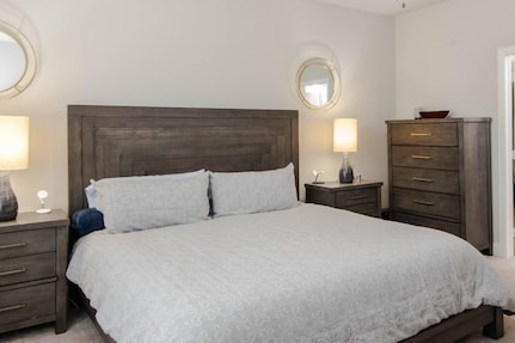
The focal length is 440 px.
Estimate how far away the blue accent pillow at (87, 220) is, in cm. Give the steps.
Edges: (71, 226), (103, 215)
Actual span ≈ 23.0 cm
Span in pixels = √((103 - 71)² + (226 - 215)²) = 34 px
Distance = focal length × actual span / span in pixels = 440 × 23.0 / 34 = 297.6 cm
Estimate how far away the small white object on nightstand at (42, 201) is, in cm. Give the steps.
Edges: (44, 189), (43, 213)
Actual span ≈ 16.4 cm
Span in pixels = √((44 - 43)² + (213 - 189)²) = 24 px
Distance = focal length × actual span / span in pixels = 440 × 16.4 / 24 = 300.7 cm
